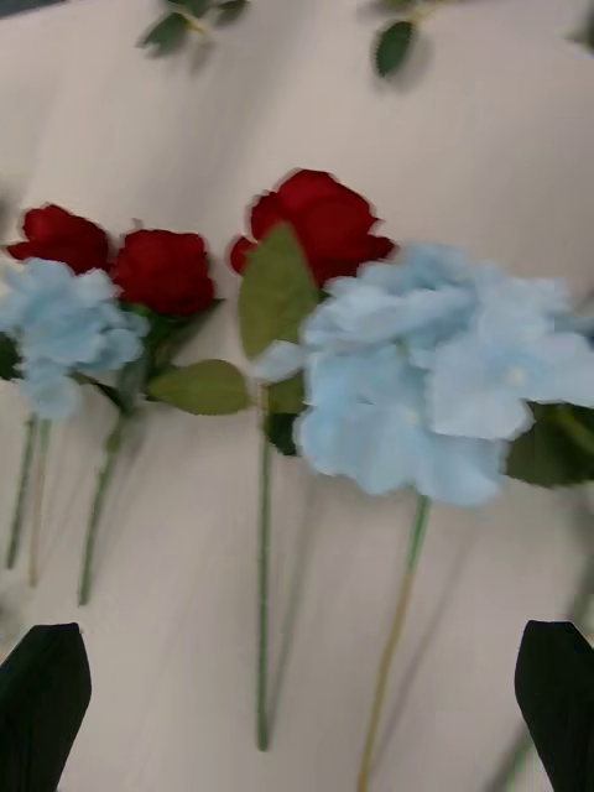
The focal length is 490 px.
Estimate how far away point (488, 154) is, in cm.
28.9
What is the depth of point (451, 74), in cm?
31.1
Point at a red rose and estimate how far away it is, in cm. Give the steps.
Location: (334, 229)
Edge pixels: (272, 192), (328, 279)
Span in pixels = √((328 - 272)² + (279 - 192)²) = 103 px
Physical span ≈ 6.0 cm
Depth = focal length × physical span / span in pixels = 490 × 6.0 / 103 = 28.5 cm
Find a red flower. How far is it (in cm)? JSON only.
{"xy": [155, 270], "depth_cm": 34.6}
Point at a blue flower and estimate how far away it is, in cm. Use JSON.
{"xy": [56, 323], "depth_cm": 32.1}
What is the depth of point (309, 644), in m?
0.293
